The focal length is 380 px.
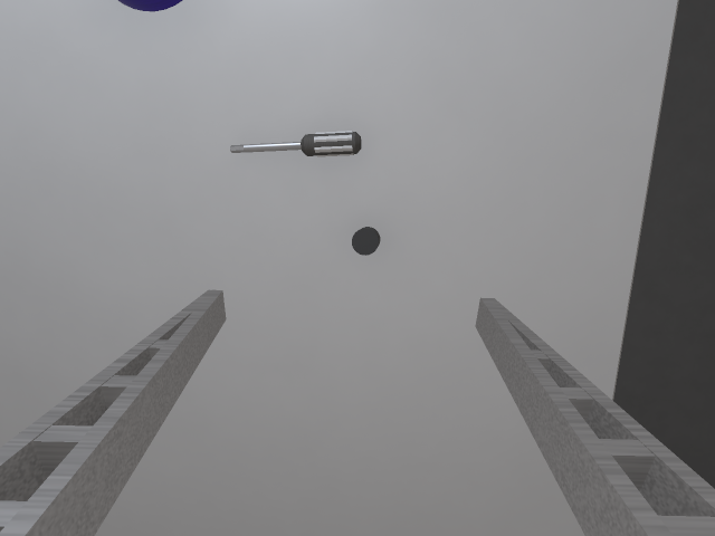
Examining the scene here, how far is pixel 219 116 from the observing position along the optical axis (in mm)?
269

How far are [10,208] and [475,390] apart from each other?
1.288 feet

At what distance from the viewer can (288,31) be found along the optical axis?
25.4 cm

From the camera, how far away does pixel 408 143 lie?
0.257 meters

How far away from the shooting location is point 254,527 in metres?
0.325

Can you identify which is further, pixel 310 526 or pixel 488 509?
pixel 310 526

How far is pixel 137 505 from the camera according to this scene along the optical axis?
336mm

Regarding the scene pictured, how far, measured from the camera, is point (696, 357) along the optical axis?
3.810 ft

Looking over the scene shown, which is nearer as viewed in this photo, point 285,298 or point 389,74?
point 389,74

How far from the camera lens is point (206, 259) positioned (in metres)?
0.289

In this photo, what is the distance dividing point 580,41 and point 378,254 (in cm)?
18.4

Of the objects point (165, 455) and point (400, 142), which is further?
point (165, 455)

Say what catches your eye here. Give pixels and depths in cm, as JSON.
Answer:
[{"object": "screwdriver", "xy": [312, 144], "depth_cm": 25.0}, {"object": "cap", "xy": [365, 240], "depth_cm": 25.1}]

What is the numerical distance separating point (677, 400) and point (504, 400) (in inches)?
52.09

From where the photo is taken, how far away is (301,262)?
280 millimetres

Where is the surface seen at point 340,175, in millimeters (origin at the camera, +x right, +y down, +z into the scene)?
(-12, -65, 266)

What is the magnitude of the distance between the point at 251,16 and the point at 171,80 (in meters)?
0.073

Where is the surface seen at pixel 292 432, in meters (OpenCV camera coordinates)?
(-0.053, 0.134, 0.305)
